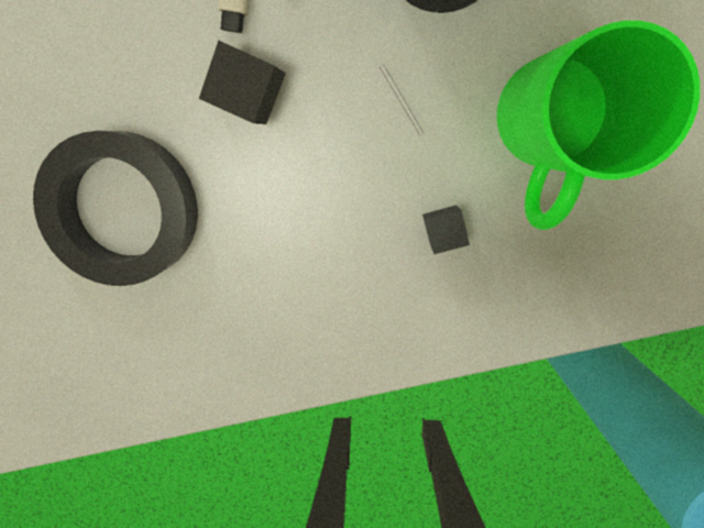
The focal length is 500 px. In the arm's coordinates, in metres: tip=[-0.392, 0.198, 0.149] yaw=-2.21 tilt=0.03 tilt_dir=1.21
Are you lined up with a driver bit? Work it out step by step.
Driver bit: pixel (400, 99)
Where the gripper would land: (384, 273)
Offset right in the picture ≈ 0.008 m
Offset up in the picture ≈ 0.127 m
Picture right, in the arm's axes = (cos(yaw), sin(yaw)) = (cos(-2.21), sin(-2.21)) = (-0.597, -0.803)
Picture up, in the arm's axes = (-sin(yaw), cos(yaw)) = (0.803, -0.597)
Move = offset right * picture right + offset up * picture up = 0.008 * (-0.597, -0.803) + 0.127 * (0.803, -0.597) = (0.097, -0.082) m
New position = tip + move = (-0.392, 0.198) + (0.097, -0.082) = (-0.295, 0.116) m
Length of the move = sqrt(0.097^2 + (-0.082)^2) = 0.127 m
Lined up (within 0.02 m)? 0.127 >= 0.02, so no
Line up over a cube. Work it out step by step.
Cube: pixel (446, 229)
Where the gripper would land: (384, 273)
Offset right in the picture ≈ 0.042 m
Offset up in the picture ≈ 0.040 m
Picture right, in the arm's axes = (cos(yaw), sin(yaw)) = (cos(-2.21), sin(-2.21)) = (-0.597, -0.803)
Picture up, in the arm's axes = (-sin(yaw), cos(yaw)) = (0.803, -0.597)
Move = offset right * picture right + offset up * picture up = 0.042 * (-0.597, -0.803) + 0.040 * (0.803, -0.597) = (0.007, -0.058) m
New position = tip + move = (-0.392, 0.198) + (0.007, -0.058) = (-0.385, 0.140) m
Length of the move = sqrt(0.007^2 + (-0.058)^2) = 0.058 m
Lined up to begin with (within 0.02 m)? 0.058 >= 0.02, so no
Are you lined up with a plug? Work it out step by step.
Plug: pixel (233, 14)
Where the gripper would land: (384, 273)
Offset right in the picture ≈ -0.105 m
Offset up in the picture ≈ 0.178 m
Picture right, in the arm's axes = (cos(yaw), sin(yaw)) = (cos(-2.21), sin(-2.21)) = (-0.597, -0.803)
Picture up, in the arm's axes = (-sin(yaw), cos(yaw)) = (0.803, -0.597)
Move = offset right * picture right + offset up * picture up = -0.105 * (-0.597, -0.803) + 0.178 * (0.803, -0.597) = (0.206, -0.022) m
New position = tip + move = (-0.392, 0.198) + (0.206, -0.022) = (-0.186, 0.176) m
Length of the move = sqrt(0.206^2 + (-0.022)^2) = 0.207 m
Lined up (within 0.02 m)? 0.207 >= 0.02, so no
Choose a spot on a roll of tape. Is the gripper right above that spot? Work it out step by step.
Roll of tape: pixel (68, 221)
Where the gripper would land: (384, 273)
Offset right in the picture ≈ -0.234 m
Offset up in the picture ≈ 0.037 m
Picture right, in the arm's axes = (cos(yaw), sin(yaw)) = (cos(-2.21), sin(-2.21)) = (-0.597, -0.803)
Picture up, in the arm's axes = (-sin(yaw), cos(yaw)) = (0.803, -0.597)
Move = offset right * picture right + offset up * picture up = -0.234 * (-0.597, -0.803) + 0.037 * (0.803, -0.597) = (0.169, 0.166) m
New position = tip + move = (-0.392, 0.198) + (0.169, 0.166) = (-0.223, 0.364) m
Length of the move = sqrt(0.169^2 + 0.166^2) = 0.237 m
Lined up (within 0.02 m)? 0.237 >= 0.02, so no
